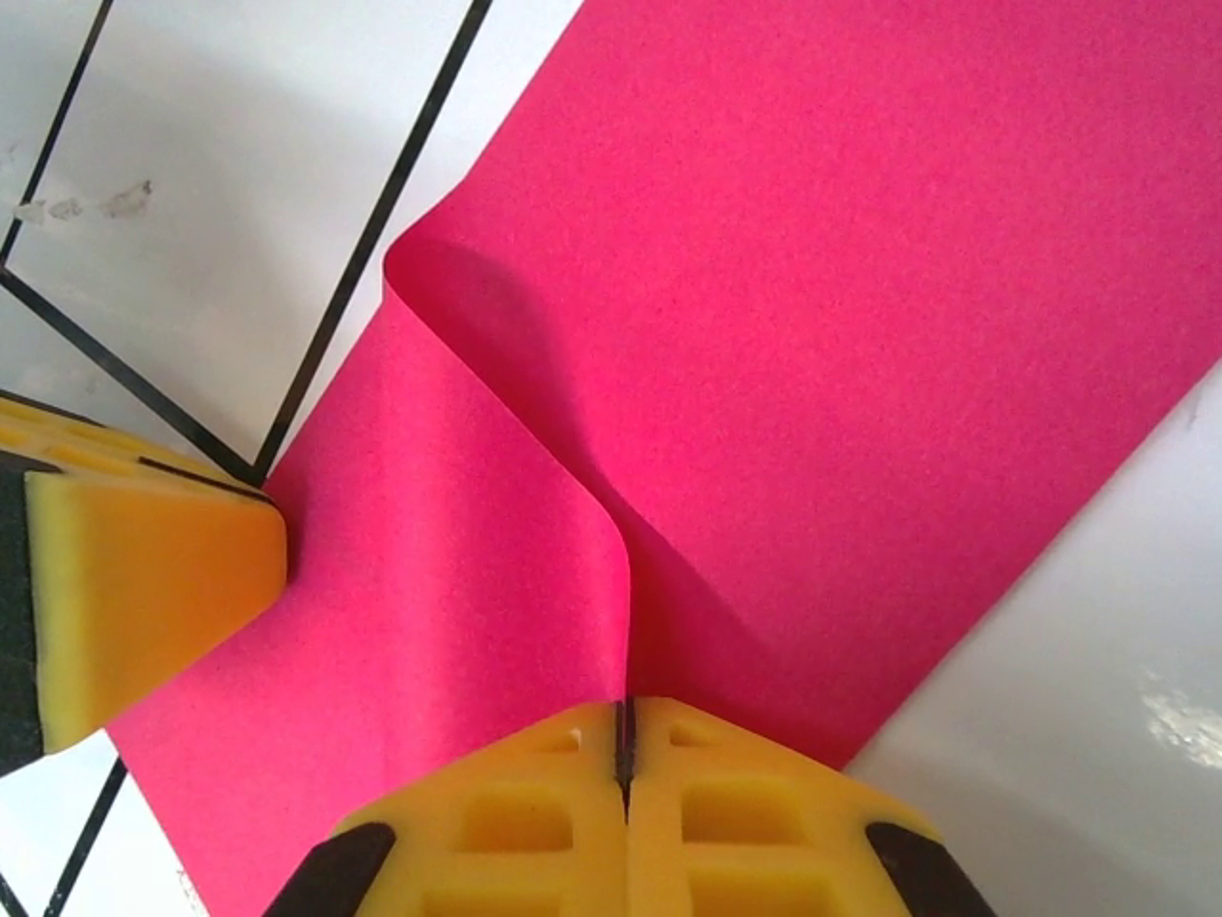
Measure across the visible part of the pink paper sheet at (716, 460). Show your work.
Real span ≈ 9.5 cm
Opposite edges: (440, 206), (937, 662)
Apparent span = √((937 − 440)² + (662 − 206)²) = 674 px
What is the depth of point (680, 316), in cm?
10.1
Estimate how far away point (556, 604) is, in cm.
10.0
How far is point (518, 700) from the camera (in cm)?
10.0
